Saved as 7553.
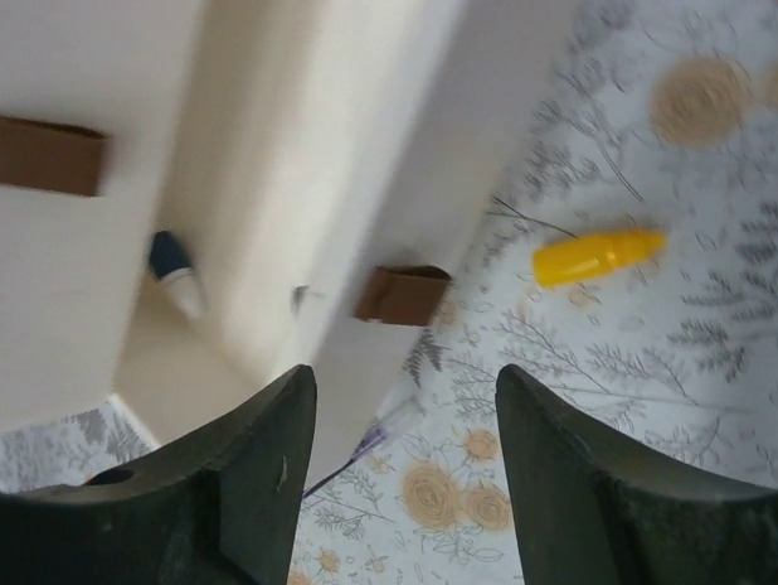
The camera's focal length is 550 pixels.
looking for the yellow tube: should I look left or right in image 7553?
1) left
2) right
2)

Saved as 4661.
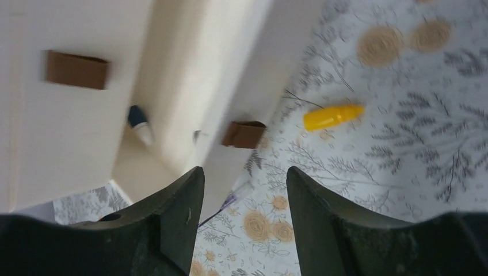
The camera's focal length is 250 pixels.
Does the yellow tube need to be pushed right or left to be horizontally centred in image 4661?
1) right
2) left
2)

